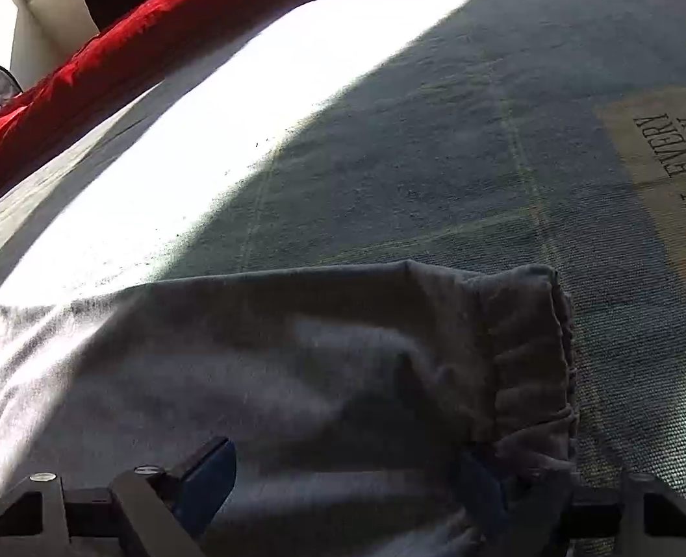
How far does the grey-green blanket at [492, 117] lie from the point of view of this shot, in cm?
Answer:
26.7 cm
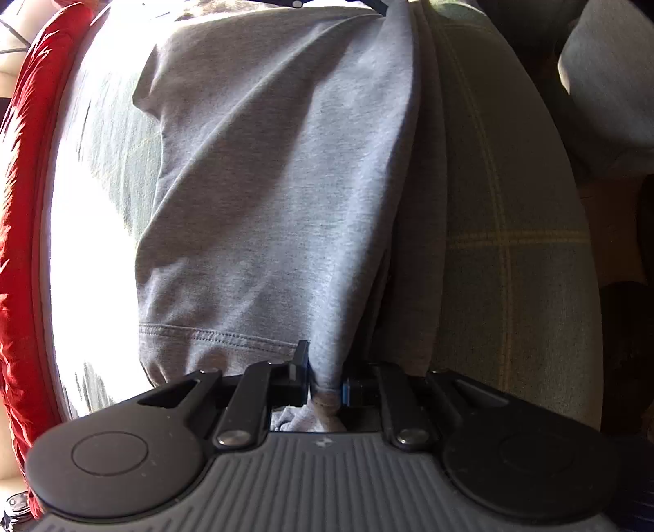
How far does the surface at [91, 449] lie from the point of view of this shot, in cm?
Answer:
4.4 cm
